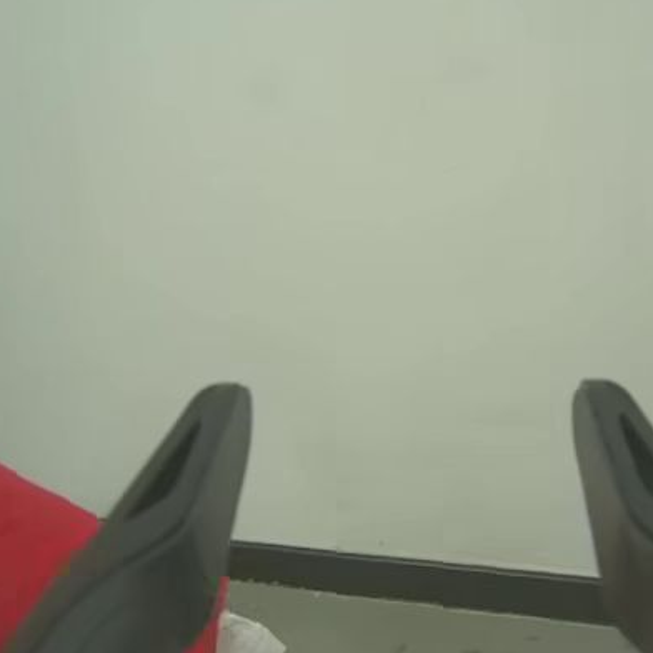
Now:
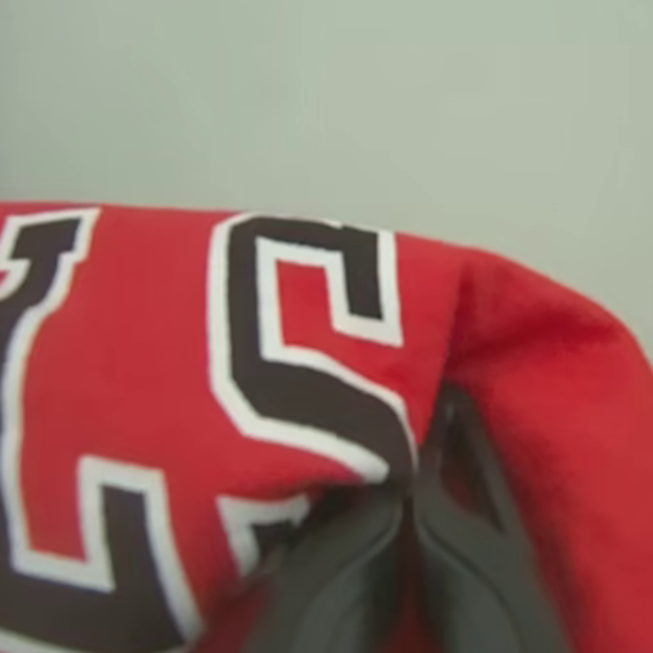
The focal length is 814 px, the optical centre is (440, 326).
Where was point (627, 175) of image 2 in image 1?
[613, 42]
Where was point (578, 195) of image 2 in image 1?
[567, 84]
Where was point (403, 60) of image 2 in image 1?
[334, 6]
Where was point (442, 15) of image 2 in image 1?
out of view
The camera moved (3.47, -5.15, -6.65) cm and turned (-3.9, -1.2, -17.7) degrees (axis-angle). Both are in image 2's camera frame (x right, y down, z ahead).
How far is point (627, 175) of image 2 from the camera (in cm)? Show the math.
Same point in image 1: (613, 42)
Lens distortion: small
Corrected for the turn = (613, 42) rotated by (3.9, 1.2, 17.7) degrees = (724, 49)
Shift in y = 49 - 175 = -126 px
Pixels from centre = 49 - 326 = -277 px
Depth = (focal length * move down - pixels from centre * move ahead) / shift = (814 * (-5.15) - (-277) * (-6.65)) / (-126) = (-4192.1 - 1842.05) / (-126) = -6034.15 / (-126) = 47.9 cm
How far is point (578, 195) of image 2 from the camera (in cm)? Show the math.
Same point in image 1: (567, 84)
Lens distortion: small
Corrected for the turn = (567, 84) rotated by (3.9, 1.2, 17.7) degrees = (665, 77)
Shift in y = 77 - 195 = -118 px
Pixels from centre = 77 - 326 = -249 px
Depth = (focal length * move down - pixels from centre * move ahead) / shift = (814 * (-5.15) - (-249) * (-6.65)) / (-118) = (-4192.1 - 1655.85) / (-118) = -5847.95 / (-118) = 49.6 cm
